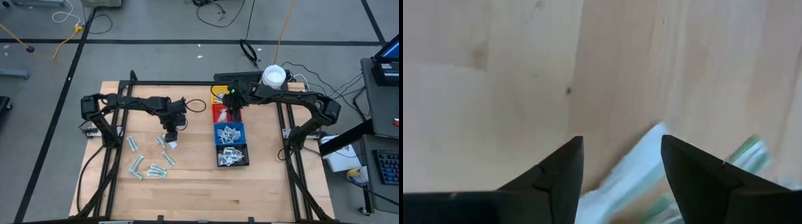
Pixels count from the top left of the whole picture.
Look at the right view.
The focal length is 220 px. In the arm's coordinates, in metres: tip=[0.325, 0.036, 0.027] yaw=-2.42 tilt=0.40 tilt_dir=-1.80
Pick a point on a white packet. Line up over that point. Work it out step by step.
White packet: at (630, 177)
Where the gripper would land: (600, 129)
Gap right in the picture ≈ 0.020 m
Gap up in the picture ≈ -0.033 m
Picture right, in the arm's axes = (cos(yaw), sin(yaw)) = (cos(-2.42), sin(-2.42)) = (-0.751, -0.661)
Picture up, in the arm's axes = (-sin(yaw), cos(yaw)) = (0.661, -0.751)
Move = gap right × picture right + gap up × picture up = 0.020 × (-0.751, -0.661) + (-0.033) × (0.661, -0.751) = (-0.037, 0.012) m
Goal = tip + move = (0.325, 0.036) + (-0.037, 0.012) = (0.288, 0.048) m
Distance to move = √((-0.037)² + 0.012²) = 0.039 m
Lined up before the move (within 0.02 m)? 0.039 ≥ 0.02, so no
